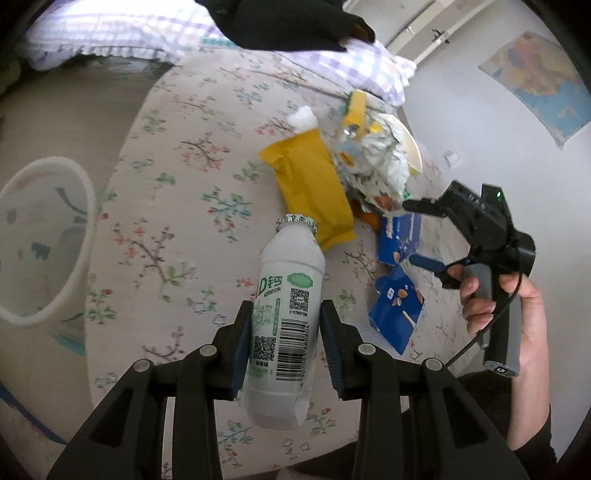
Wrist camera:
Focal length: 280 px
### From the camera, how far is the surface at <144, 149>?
18.7 centimetres

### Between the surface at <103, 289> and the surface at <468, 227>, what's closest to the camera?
the surface at <103, 289>

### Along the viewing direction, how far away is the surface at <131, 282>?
14.7 centimetres

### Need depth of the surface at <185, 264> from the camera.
16.9 centimetres

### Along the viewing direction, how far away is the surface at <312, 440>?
15.5 centimetres

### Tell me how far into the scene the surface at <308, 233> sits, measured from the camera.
11.3 centimetres

